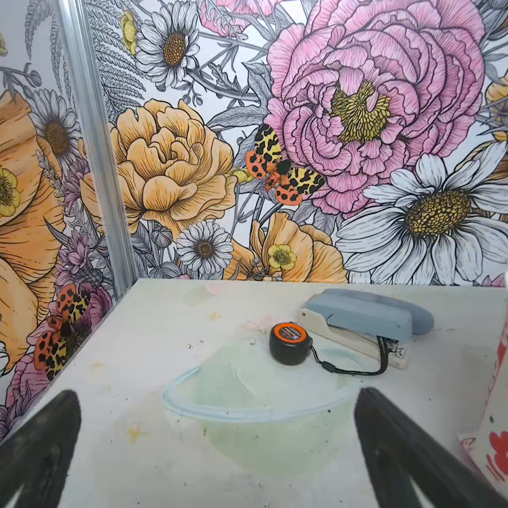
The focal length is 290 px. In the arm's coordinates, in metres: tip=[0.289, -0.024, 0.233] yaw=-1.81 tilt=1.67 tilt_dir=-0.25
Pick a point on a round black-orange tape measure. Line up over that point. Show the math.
Round black-orange tape measure: pixel (290, 341)
Where the gripper would land: below the image
Gap right in the image ≈ 0.090 m
Gap up in the image ≈ 0.245 m
Image right, in the arm's axes = (cos(yaw), sin(yaw)) = (cos(-1.81), sin(-1.81)) = (-0.237, -0.972)
Image up, in the arm's axes = (-sin(yaw), cos(yaw)) = (0.972, -0.237)
Move = gap right · image right + gap up · image up = 0.090 · (-0.237, -0.972) + 0.245 · (0.972, -0.237) = (0.217, -0.146) m
Target = tip + move = (0.289, -0.024) + (0.217, -0.146) = (0.506, -0.170) m
Distance to move = √(0.217² + (-0.146)²) = 0.262 m
Already lined up (within 0.02 m)? 0.262 ≥ 0.02, so no
